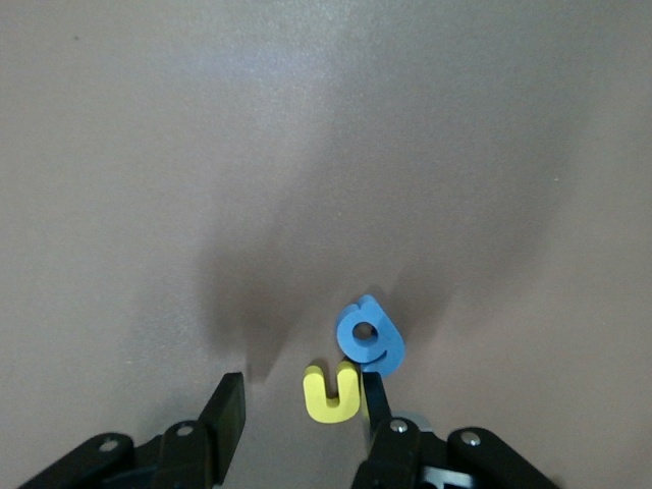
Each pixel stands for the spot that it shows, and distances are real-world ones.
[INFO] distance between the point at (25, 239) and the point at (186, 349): 8 centimeters
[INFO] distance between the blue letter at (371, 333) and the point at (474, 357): 5 centimeters
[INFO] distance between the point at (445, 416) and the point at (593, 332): 8 centimeters
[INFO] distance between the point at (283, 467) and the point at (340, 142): 15 centimeters
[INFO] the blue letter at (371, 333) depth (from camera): 17 centimeters
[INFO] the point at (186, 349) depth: 17 centimeters
